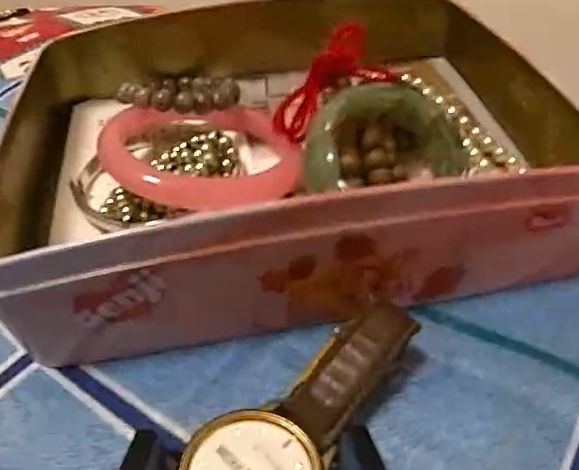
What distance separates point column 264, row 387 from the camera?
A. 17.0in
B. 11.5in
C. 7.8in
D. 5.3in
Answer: D. 5.3in
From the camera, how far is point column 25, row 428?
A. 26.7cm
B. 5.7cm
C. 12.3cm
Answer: C. 12.3cm
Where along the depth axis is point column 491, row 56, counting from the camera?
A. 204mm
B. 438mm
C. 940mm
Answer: A. 204mm
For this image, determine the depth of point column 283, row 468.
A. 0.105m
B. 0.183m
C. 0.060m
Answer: A. 0.105m
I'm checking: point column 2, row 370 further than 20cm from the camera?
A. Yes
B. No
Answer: B. No
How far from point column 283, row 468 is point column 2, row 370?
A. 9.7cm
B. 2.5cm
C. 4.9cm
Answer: A. 9.7cm
